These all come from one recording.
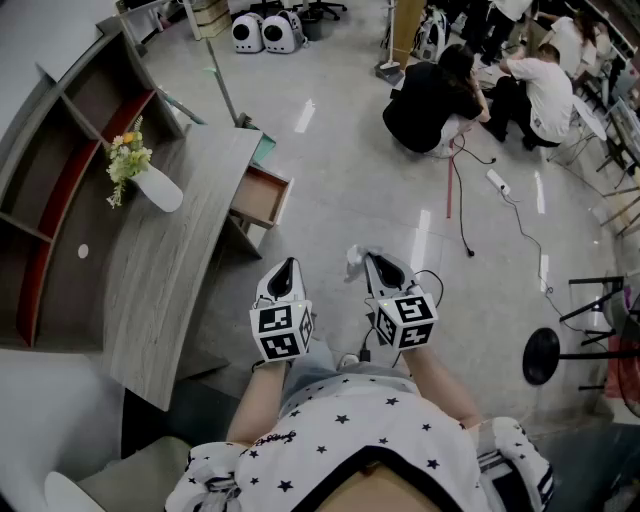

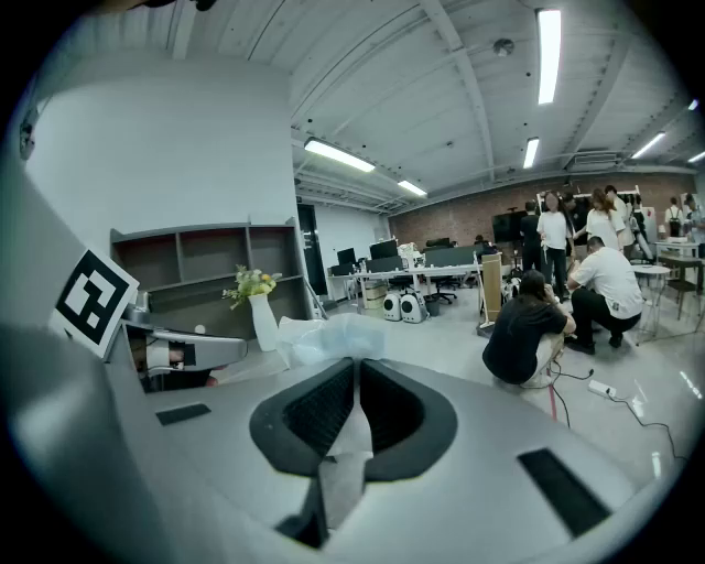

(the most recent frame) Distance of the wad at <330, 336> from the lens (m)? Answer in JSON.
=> {"estimate_m": 0.11}
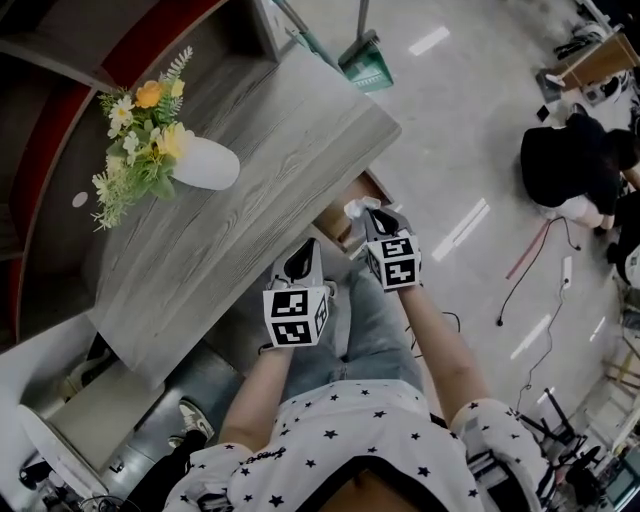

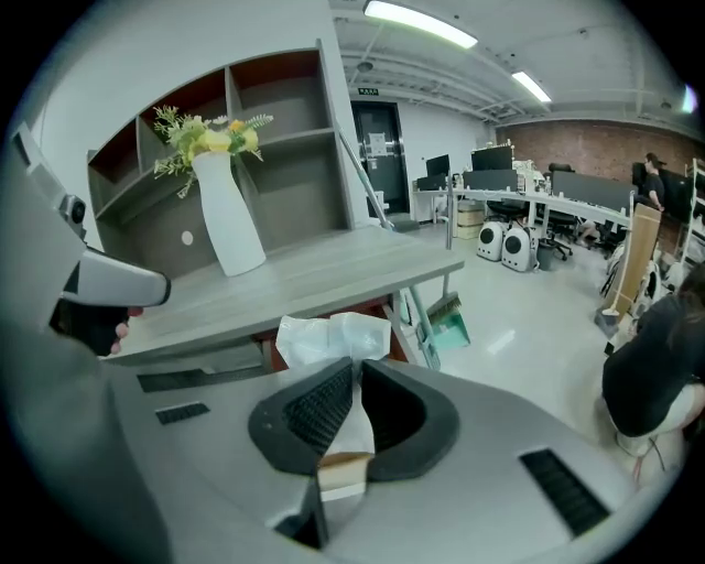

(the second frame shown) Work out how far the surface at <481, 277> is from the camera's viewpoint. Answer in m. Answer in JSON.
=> {"estimate_m": 1.62}
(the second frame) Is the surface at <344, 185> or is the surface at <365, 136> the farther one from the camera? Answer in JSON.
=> {"estimate": "surface at <344, 185>"}
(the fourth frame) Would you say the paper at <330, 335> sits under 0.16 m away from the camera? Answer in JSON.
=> {"estimate": true}
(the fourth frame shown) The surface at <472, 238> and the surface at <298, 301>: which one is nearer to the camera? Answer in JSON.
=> {"estimate": "surface at <298, 301>"}
